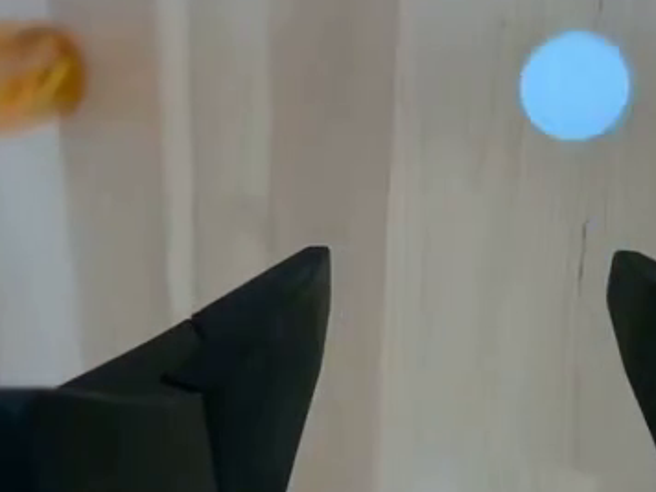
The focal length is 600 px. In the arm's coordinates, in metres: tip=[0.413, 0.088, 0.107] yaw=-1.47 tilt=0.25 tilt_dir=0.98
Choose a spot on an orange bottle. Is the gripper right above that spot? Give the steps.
Orange bottle: at (8, 80)
Spot straight below the gripper: (506, 173)
Offset right in the image ≈ -0.170 m
Offset up in the image ≈ 0.033 m
Image right, in the arm's axes = (cos(yaw), sin(yaw)) = (cos(-1.47), sin(-1.47)) = (0.101, -0.995)
Image up, in the arm's axes = (-sin(yaw), cos(yaw)) = (0.995, 0.101)
Move = offset right × image right + offset up × image up = -0.170 × (0.101, -0.995) + 0.033 × (0.995, 0.101) = (0.016, 0.172) m
New position = tip + move = (0.413, 0.088) + (0.016, 0.172) = (0.429, 0.260) m
Length of the move = √(0.016² + 0.172²) = 0.173 m
Lined up (within 0.02 m)? 0.173 ≥ 0.02, so no
